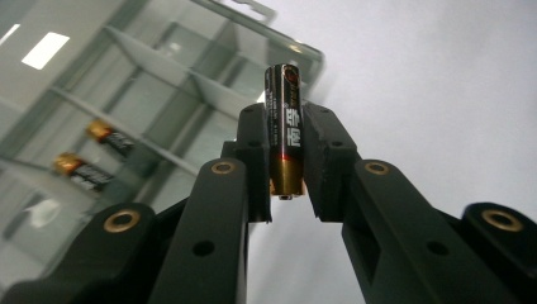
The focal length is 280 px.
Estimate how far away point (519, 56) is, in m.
0.217
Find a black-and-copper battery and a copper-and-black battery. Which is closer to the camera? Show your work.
Black-and-copper battery: at (283, 75), depth ≈ 10.4 cm
Copper-and-black battery: at (101, 131), depth ≈ 17.8 cm
Comparison: 10.4 < 17.8
Answer: black-and-copper battery
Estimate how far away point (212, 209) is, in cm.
6.1
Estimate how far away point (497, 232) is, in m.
0.057
